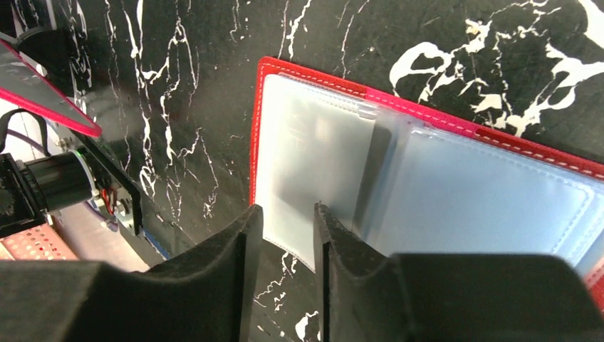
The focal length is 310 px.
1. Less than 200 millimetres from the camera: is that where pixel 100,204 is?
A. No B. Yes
A
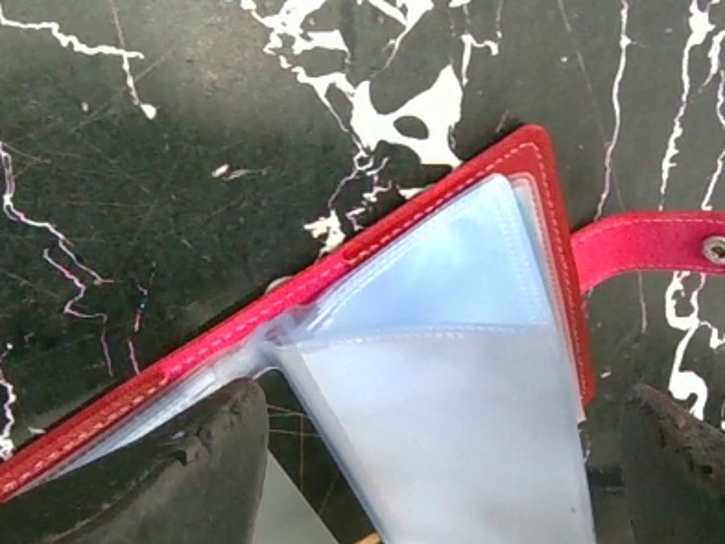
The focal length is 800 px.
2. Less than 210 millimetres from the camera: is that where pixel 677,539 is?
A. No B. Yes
B
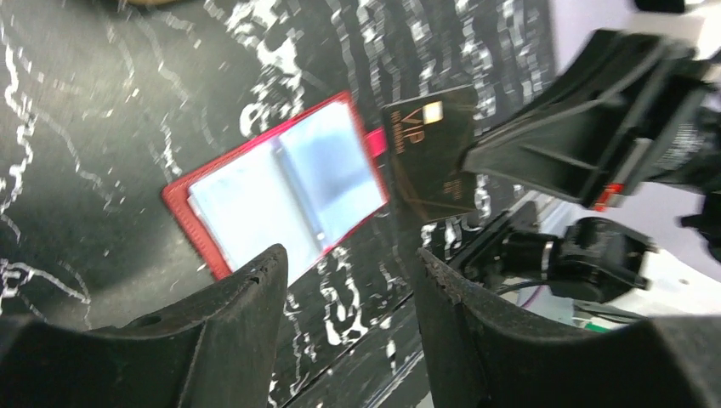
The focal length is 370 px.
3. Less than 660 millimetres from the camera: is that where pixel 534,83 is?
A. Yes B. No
A
